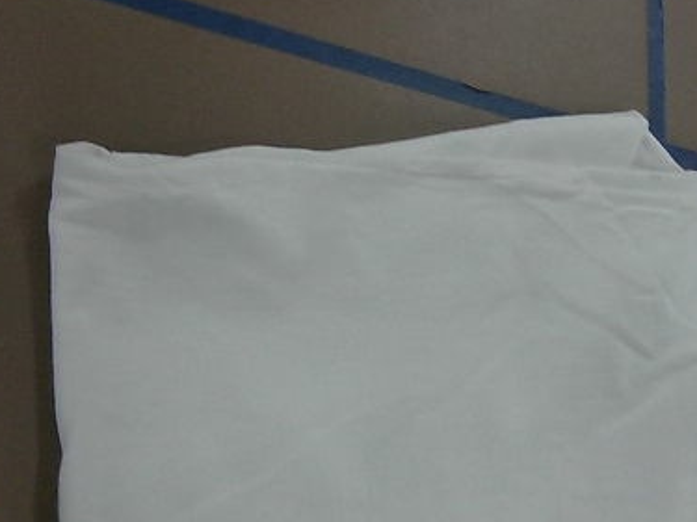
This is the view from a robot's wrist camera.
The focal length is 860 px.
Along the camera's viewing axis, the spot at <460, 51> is 37.5 cm out.
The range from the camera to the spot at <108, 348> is 30.1 cm.
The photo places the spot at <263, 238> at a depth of 32.6 cm.
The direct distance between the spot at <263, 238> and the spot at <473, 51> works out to 13.2 cm.
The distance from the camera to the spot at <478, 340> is 34.3 cm.
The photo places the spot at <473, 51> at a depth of 37.7 cm.
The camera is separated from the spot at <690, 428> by 36.4 cm.
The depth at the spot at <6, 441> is 29.0 cm.
